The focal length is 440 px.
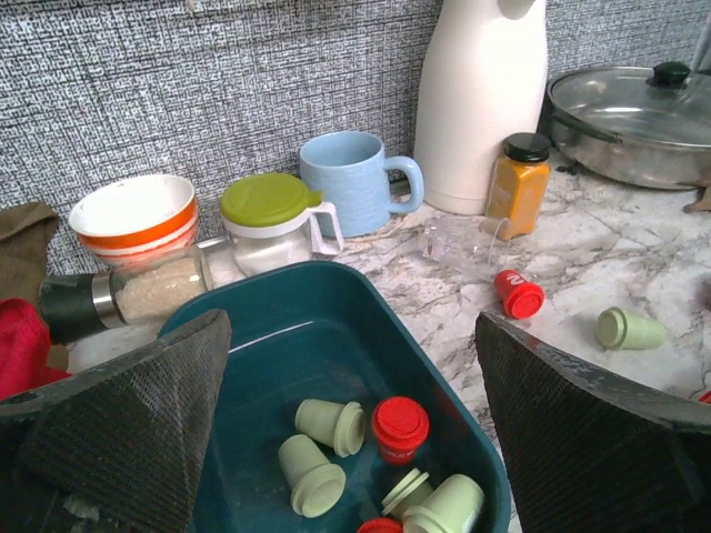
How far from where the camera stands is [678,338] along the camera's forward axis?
373mm

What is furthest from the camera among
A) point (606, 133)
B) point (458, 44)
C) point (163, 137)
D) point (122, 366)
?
point (606, 133)

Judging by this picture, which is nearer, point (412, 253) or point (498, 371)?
point (498, 371)

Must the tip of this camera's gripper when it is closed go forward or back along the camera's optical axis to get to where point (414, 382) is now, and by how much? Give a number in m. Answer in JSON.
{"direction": "forward", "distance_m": 0.149}

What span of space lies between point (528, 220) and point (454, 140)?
0.384 feet

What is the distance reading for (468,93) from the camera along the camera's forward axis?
1.400 feet

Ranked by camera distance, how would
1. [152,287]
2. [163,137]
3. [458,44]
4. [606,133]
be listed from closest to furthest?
[152,287] < [458,44] < [163,137] < [606,133]

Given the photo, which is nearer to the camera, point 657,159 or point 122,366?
point 122,366

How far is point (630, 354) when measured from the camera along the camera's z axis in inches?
14.21

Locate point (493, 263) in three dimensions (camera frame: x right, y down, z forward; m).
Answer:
(0.141, -0.005, 0.444)

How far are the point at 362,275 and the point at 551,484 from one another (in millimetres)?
259

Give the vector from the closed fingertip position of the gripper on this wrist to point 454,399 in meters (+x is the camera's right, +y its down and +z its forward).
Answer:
(0.066, 0.061, 0.111)

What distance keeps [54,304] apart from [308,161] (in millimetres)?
270

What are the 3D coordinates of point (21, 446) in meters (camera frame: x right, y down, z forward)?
(-0.047, 0.025, 0.060)

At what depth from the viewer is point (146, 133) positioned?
1.465ft

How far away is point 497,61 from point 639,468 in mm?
419

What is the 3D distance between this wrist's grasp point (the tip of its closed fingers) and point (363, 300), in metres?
0.197

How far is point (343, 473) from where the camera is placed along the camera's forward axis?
268 mm

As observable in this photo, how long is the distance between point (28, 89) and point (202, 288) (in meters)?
0.237

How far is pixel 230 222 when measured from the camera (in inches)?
15.59

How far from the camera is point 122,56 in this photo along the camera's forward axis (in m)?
0.399

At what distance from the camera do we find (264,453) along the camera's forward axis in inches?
11.89

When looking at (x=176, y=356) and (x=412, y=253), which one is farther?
(x=412, y=253)

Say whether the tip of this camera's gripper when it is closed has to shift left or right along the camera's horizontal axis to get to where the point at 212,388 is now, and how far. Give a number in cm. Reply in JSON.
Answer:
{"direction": "left", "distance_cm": 3.8}

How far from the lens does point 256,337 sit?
1.220 feet

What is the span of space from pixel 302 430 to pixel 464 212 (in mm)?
321

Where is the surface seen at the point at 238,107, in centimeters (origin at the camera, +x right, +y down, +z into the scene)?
(-12.8, -17.6, 47.4)
